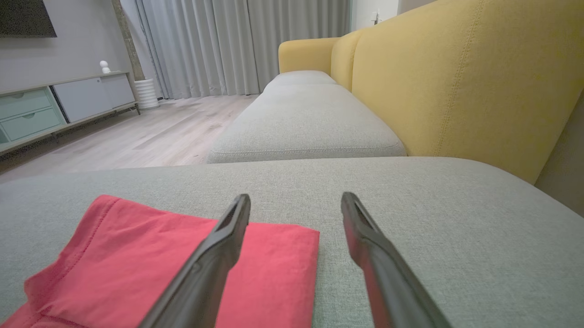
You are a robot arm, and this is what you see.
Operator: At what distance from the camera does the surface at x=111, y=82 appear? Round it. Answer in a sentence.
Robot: I'd estimate 2.29 metres.
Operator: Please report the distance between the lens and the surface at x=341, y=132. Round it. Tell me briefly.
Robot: Close to 0.61 metres.
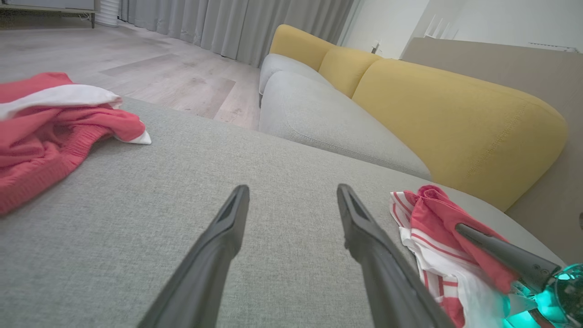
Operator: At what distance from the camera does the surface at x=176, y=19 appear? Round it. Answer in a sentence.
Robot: I'd estimate 2.97 metres.
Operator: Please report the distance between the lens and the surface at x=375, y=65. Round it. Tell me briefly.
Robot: Close to 1.46 metres.
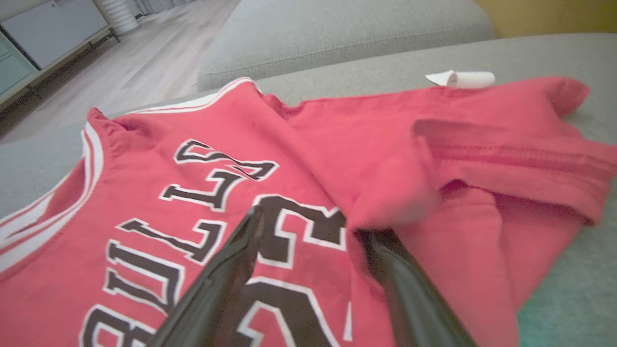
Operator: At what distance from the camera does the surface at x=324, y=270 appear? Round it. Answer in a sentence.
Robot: I'd estimate 0.10 metres.
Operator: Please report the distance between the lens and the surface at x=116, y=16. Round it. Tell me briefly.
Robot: Close to 2.29 metres.
